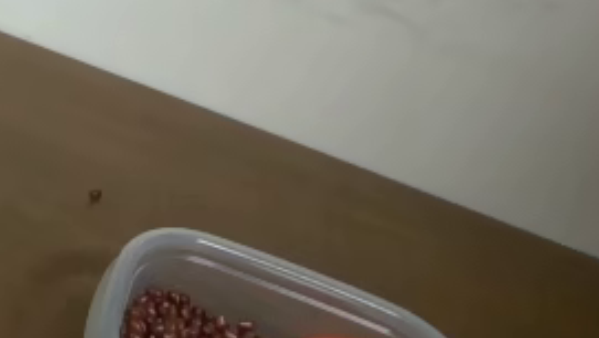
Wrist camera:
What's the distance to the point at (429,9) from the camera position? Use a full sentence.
The distance between the lens and the point at (429,9) is 0.598 m.

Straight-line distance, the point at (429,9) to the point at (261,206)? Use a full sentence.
The direct distance between the point at (429,9) and the point at (261,206) works out to 0.211 m.

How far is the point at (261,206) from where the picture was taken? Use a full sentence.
Relative to the camera, the point at (261,206) sits at a depth of 0.524 m.

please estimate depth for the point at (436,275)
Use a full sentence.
The distance from the camera to the point at (436,275) is 0.552 m.

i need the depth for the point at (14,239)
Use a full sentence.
The point at (14,239) appears at a camera distance of 0.371 m.

